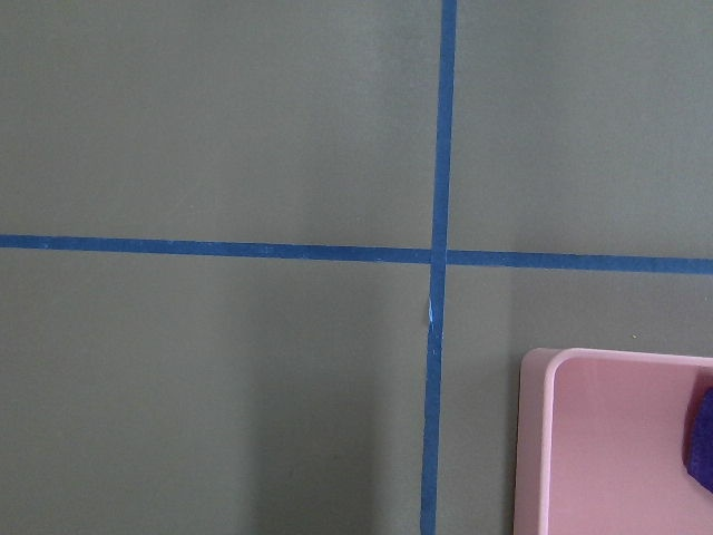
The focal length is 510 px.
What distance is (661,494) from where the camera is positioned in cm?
32.6

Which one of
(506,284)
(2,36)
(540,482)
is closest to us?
(540,482)

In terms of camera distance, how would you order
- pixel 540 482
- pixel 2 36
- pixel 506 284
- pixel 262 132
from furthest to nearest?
pixel 2 36
pixel 262 132
pixel 506 284
pixel 540 482

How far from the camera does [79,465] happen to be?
370 millimetres

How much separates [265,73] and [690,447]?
379 millimetres

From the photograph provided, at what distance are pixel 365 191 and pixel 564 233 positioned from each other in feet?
0.448

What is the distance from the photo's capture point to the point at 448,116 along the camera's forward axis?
0.357 m

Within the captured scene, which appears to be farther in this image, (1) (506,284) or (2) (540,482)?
(1) (506,284)

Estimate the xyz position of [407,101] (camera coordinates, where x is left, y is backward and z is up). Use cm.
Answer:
(-3.4, -36.0, 11.4)

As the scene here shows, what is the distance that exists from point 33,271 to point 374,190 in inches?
10.27

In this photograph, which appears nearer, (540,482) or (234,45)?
(540,482)

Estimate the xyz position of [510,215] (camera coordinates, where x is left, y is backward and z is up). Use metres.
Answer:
(-0.103, -0.348, 0.034)

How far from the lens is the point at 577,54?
1.146ft

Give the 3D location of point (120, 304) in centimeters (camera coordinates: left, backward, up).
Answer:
(17.2, -37.4, -2.8)

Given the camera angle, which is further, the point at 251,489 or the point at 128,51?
the point at 128,51

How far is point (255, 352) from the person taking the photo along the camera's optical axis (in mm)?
362

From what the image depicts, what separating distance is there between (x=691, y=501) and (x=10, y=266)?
498 millimetres

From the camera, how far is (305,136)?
1.202 feet

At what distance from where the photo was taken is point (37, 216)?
1.265 feet

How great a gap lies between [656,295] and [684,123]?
11.6cm

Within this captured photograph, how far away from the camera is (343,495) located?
35.0 centimetres

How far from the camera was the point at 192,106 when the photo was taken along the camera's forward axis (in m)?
0.377

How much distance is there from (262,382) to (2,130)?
0.278 meters
